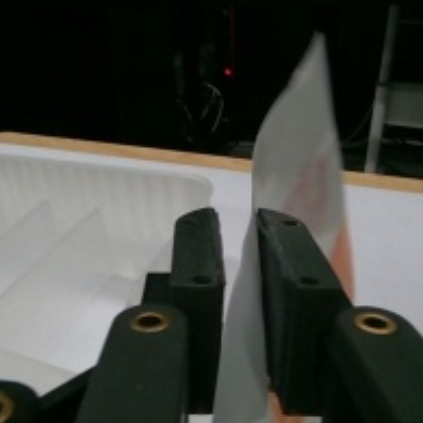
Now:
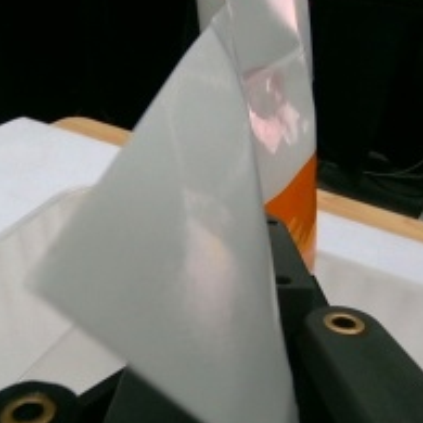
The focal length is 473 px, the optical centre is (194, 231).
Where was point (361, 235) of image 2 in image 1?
[184, 172]
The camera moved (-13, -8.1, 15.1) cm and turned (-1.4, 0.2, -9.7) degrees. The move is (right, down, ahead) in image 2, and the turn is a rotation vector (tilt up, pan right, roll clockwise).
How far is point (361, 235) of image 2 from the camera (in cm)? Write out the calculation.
Match in image 1: (184, 172)
Lens distortion: small
With the camera's turn undone = (184, 172) rotated by (1.4, -0.2, 9.7) degrees = (193, 159)
Parallax in x = 193 - 361 = -168 px
Pixels from centre = 193 - 194 = -1 px
Depth = (focal length · move right - pixels from centre · move ahead) / parallax = (473 · (-13) - (-1) · 15.1) / (-168) = (-6149 - (-15.1)) / (-168) = -6133.9 / (-168) = 36.5 cm
